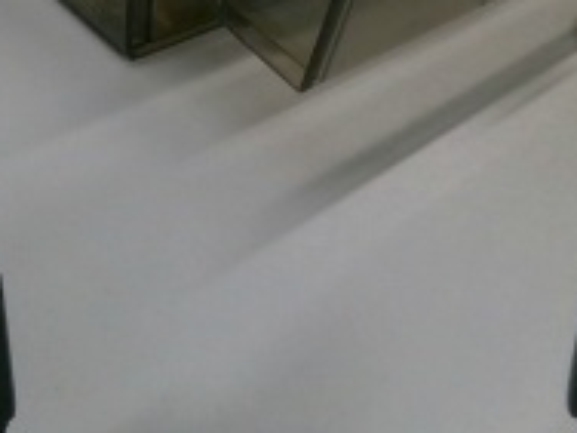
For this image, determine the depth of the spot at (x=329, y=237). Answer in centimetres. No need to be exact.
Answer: 18 cm.
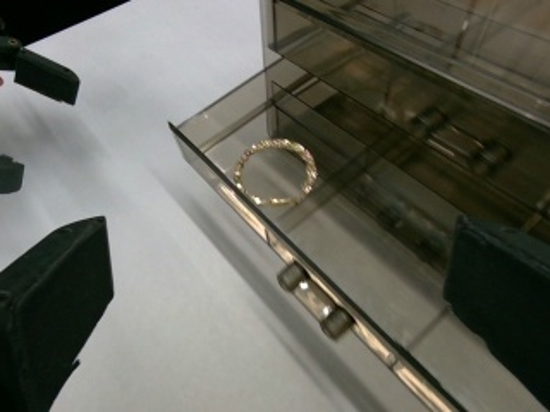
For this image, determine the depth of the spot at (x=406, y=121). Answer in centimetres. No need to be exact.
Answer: 16 cm.
